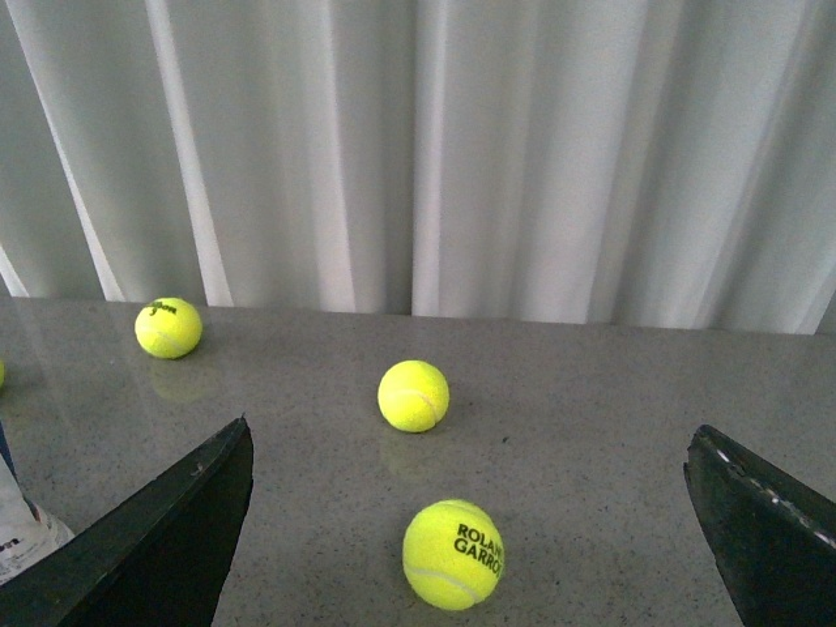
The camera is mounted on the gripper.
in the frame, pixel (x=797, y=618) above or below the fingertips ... below
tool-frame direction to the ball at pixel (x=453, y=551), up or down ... down
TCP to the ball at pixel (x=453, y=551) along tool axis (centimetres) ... 13.2
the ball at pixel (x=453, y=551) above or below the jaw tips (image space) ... below
